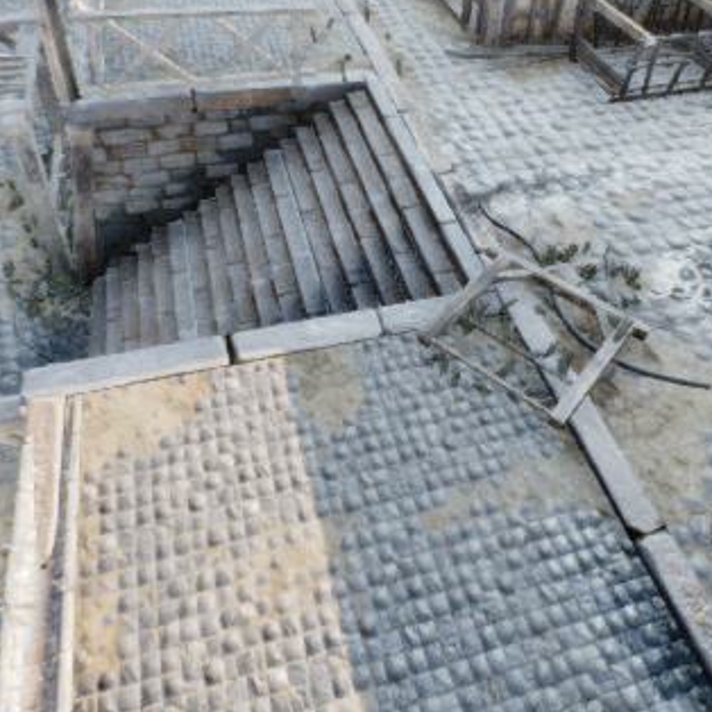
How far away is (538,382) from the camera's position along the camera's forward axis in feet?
21.4

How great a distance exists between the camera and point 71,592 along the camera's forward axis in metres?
5.28

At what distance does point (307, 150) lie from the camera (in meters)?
9.96

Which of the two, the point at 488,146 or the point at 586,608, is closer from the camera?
the point at 586,608

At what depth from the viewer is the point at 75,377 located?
6.50 m

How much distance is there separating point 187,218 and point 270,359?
5.08 m

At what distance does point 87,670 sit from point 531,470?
3.34 m

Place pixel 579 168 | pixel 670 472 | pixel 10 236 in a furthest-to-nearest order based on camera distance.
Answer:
pixel 10 236 > pixel 579 168 > pixel 670 472

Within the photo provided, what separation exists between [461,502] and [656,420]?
1904 millimetres

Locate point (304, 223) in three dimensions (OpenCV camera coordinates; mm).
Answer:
(-627, -1757, 9232)

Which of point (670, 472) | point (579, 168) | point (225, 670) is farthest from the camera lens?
point (579, 168)

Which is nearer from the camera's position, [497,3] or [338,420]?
[338,420]

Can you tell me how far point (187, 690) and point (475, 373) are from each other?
3226 millimetres

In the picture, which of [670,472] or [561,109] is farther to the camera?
[561,109]

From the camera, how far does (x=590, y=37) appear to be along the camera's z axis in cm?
1077

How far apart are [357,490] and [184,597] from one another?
54.4 inches

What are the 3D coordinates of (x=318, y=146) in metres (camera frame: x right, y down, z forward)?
(-0.51, -3.03, 10.05)

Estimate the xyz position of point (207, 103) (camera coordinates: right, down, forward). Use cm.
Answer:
(-200, -349, 962)

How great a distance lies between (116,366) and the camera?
6582 millimetres

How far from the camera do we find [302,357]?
669 cm

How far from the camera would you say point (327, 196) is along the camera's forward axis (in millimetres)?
9305

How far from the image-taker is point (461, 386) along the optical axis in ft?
21.3

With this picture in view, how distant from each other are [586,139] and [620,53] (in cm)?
259
